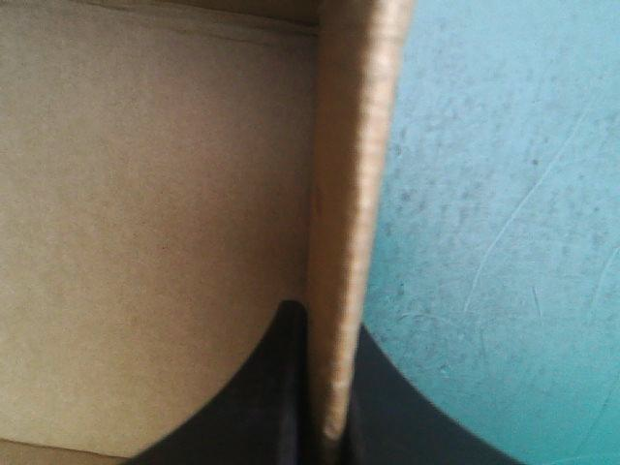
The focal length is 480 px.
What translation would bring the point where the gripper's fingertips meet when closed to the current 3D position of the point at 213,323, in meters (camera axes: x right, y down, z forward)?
(-0.037, 0.010, 0.058)

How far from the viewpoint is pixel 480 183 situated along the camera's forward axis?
0.192 meters

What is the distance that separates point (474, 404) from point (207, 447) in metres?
0.170

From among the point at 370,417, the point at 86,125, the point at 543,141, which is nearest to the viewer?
the point at 370,417

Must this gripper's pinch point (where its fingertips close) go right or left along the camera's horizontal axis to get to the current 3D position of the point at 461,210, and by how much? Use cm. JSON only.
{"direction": "right", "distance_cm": 6.0}

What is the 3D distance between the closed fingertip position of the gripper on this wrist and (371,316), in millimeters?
81

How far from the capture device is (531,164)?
19.1 centimetres

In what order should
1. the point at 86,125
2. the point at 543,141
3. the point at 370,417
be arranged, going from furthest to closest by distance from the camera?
the point at 543,141, the point at 86,125, the point at 370,417

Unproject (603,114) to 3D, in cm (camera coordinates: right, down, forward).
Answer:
(11.5, -3.7, 18.9)

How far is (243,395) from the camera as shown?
78 millimetres

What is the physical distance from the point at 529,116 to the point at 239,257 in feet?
0.410

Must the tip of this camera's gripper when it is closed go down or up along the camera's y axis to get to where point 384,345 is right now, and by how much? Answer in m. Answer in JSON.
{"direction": "down", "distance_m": 0.024}

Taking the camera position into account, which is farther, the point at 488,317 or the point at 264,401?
the point at 488,317

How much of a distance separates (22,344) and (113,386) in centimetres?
3.8

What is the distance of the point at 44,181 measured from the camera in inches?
6.78

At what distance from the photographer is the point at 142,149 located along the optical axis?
169 millimetres

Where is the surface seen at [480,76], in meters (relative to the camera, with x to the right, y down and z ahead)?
(0.067, -0.052, 0.188)

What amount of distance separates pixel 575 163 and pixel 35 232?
207 millimetres

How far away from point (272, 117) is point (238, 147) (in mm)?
16

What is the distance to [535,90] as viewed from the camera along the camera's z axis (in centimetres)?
18.8

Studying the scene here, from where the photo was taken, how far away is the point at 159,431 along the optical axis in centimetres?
18.8

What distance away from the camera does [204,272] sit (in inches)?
6.96

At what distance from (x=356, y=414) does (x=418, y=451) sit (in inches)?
0.51

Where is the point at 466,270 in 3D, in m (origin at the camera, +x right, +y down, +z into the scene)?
(0.064, 0.025, 0.197)

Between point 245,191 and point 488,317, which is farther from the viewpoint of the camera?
point 488,317

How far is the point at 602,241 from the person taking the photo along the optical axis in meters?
0.194
